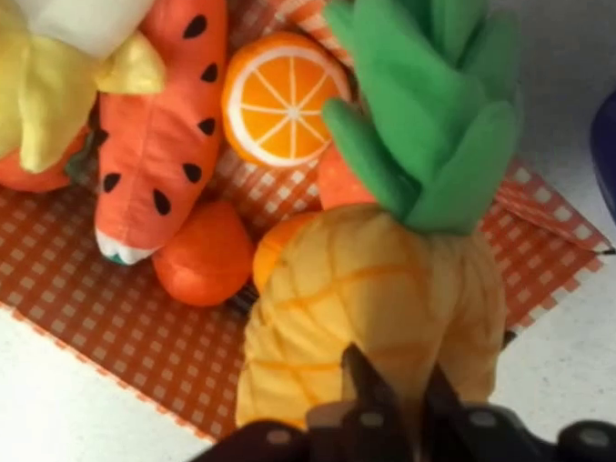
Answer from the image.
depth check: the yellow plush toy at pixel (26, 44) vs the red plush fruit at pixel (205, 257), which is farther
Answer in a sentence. Between the yellow plush toy at pixel (26, 44) and the red plush fruit at pixel (205, 257), the greater distance from the camera belongs to the red plush fruit.
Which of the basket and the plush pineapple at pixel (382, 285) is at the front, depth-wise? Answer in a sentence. The nearer to the camera, of the basket and the plush pineapple at pixel (382, 285), is the plush pineapple.
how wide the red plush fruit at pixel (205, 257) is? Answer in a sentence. The estimated width of the red plush fruit at pixel (205, 257) is 4.9cm.
